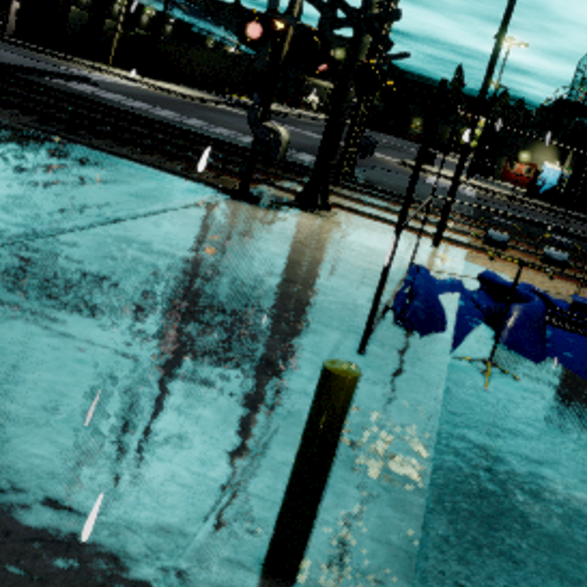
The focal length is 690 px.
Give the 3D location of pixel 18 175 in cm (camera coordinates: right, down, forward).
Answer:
(-467, -216, 1259)

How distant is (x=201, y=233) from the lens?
1095cm

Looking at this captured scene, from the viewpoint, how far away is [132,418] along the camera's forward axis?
5259 millimetres

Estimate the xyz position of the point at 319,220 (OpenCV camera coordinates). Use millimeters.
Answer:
(633, -1651, 14861)

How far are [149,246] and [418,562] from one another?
6024 mm

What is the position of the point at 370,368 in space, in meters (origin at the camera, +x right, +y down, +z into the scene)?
(0.86, 0.74, 7.32)

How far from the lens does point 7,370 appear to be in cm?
548

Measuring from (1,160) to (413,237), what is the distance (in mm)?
8732

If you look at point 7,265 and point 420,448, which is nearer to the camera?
point 420,448

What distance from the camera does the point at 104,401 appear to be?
540 cm

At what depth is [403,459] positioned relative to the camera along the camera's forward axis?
5642 mm

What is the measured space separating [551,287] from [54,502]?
13421 millimetres

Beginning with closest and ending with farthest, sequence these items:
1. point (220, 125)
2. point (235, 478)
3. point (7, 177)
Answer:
point (235, 478) → point (7, 177) → point (220, 125)

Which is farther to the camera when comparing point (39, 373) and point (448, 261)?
point (448, 261)

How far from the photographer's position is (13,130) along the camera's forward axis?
55.2 ft

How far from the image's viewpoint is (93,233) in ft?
30.9

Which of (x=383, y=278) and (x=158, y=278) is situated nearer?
(x=383, y=278)

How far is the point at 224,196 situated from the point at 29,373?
921 centimetres

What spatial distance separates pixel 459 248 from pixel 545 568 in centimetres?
1210

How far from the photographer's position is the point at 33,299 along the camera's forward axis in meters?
6.83

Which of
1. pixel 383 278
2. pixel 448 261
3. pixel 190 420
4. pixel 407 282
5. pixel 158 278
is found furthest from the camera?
pixel 448 261

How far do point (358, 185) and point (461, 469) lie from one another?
710 inches

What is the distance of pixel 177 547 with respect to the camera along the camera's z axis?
4099 millimetres
